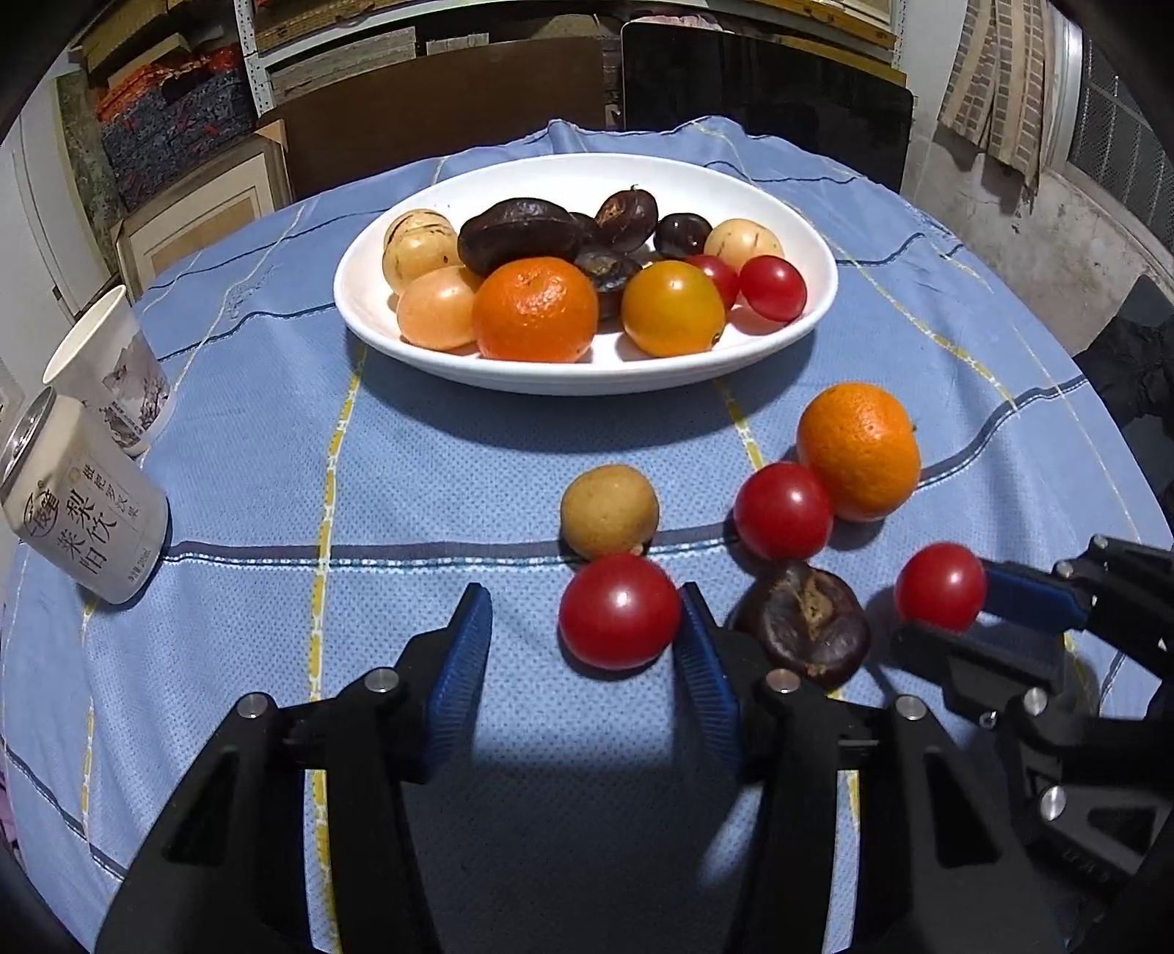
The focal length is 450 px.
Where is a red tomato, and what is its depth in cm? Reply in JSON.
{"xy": [621, 613], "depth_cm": 10.1}
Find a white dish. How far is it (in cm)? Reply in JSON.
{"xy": [587, 374], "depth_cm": 13.0}
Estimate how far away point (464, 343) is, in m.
0.170
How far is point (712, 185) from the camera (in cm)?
24.8
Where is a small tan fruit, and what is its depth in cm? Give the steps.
Position in the image: (608, 509)
Opposite edges: (559, 518), (658, 504)
Span in the image = sqrt((658 - 559)^2 + (518 - 504)^2) = 100 px
Physical span ≈ 2.8 cm
Distance = focal length * physical span / span in the image = 450 * 2.8 / 100 = 12.6 cm
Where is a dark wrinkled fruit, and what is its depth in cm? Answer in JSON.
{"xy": [803, 624], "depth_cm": 9.9}
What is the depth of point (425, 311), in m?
0.158
